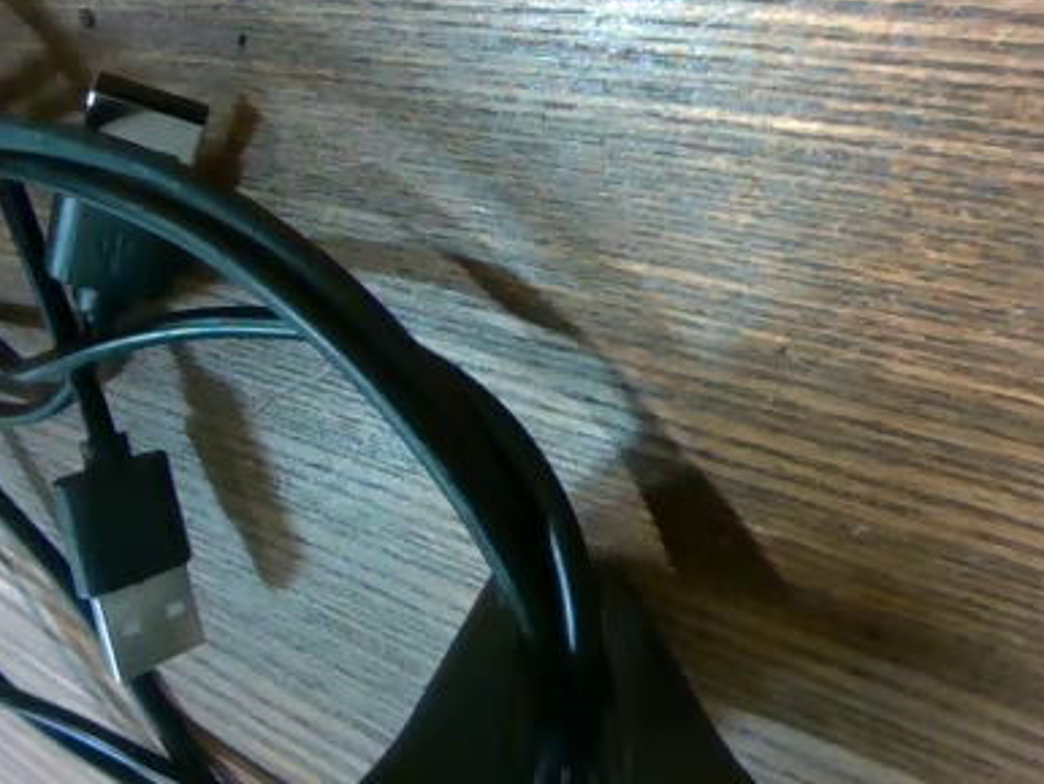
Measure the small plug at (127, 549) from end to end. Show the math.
Physical span ≈ 3.2 cm
Edges: (100, 443), (157, 663)
Span in the image = √((157 - 100)² + (663 - 443)²) = 227 px
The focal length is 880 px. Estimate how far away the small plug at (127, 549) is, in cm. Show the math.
Depth = focal length × physical span / span in the image = 880 × 3.2 / 227 = 12.4 cm
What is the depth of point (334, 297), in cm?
8.3
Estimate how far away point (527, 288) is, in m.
0.089
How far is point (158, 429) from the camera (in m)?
0.130
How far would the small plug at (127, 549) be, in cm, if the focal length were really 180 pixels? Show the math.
Depth = focal length × physical span / span in the image = 180 × 3.2 / 227 = 2.5 cm
